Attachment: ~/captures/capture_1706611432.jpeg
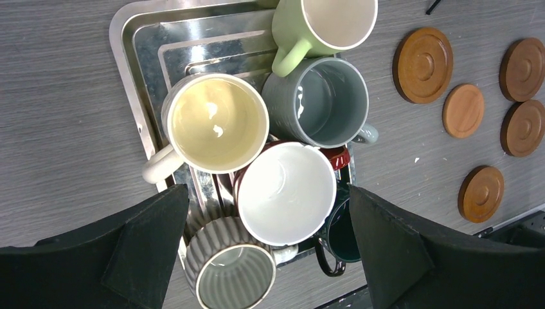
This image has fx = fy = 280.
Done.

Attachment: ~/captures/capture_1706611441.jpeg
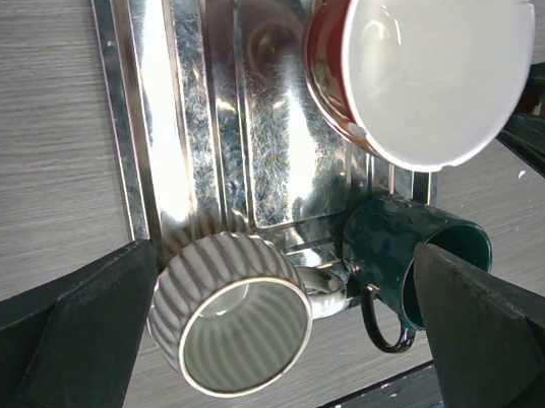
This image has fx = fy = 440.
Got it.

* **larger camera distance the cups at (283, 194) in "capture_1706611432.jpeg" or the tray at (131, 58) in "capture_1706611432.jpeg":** cups
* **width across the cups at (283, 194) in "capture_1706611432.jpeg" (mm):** 111
